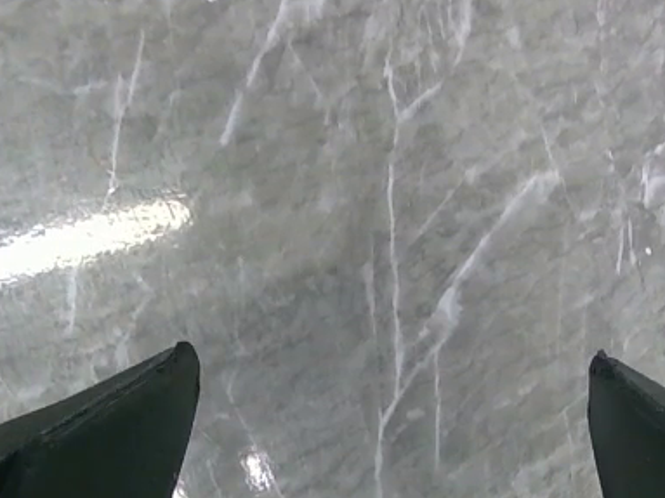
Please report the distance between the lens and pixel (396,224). 33.0 cm
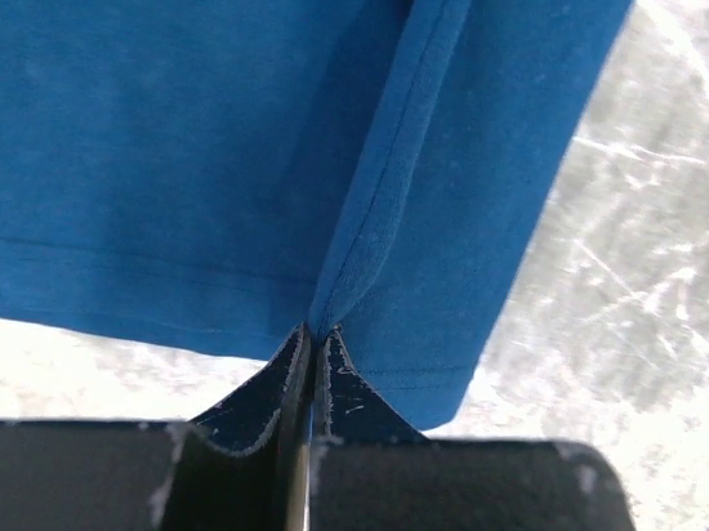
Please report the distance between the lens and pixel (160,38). 14.8 cm
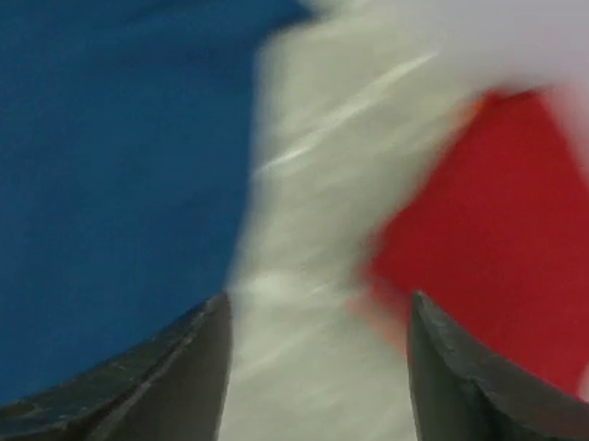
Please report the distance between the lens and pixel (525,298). 46.1 cm
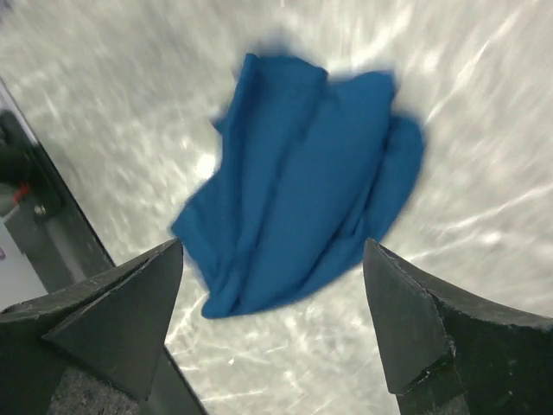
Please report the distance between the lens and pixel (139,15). 50.9 cm
